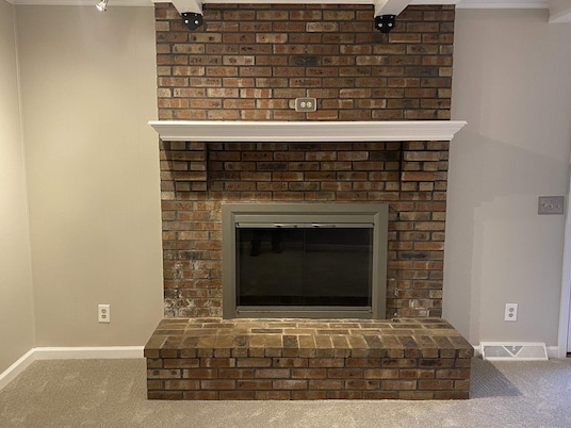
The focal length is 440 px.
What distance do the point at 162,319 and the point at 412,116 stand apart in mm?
1992

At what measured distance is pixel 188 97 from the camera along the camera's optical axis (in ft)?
8.59

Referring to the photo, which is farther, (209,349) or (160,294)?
(160,294)

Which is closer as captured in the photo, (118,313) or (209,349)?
(209,349)

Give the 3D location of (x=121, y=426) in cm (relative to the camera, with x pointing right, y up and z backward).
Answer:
(-80, -103, -214)

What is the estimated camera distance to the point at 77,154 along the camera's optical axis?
2.73 metres

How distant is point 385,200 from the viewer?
2.75 meters

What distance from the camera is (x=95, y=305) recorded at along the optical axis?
2.85 meters

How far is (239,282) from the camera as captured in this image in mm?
2801

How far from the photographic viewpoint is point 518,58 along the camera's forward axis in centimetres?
271

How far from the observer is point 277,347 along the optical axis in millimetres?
2375

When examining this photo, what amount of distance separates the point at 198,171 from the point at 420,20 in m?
1.59

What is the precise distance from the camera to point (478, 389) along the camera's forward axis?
2.50m

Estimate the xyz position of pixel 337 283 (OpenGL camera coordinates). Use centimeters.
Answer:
(33, -45, -282)

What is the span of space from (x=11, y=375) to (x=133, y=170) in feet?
4.58

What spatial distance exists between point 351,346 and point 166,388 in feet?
3.36

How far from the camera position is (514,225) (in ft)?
9.29

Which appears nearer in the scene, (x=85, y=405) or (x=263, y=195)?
(x=85, y=405)

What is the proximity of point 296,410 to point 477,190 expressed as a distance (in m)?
1.73

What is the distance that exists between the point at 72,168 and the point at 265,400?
1810mm

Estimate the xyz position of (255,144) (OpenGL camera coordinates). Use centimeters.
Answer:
(-19, 43, -271)
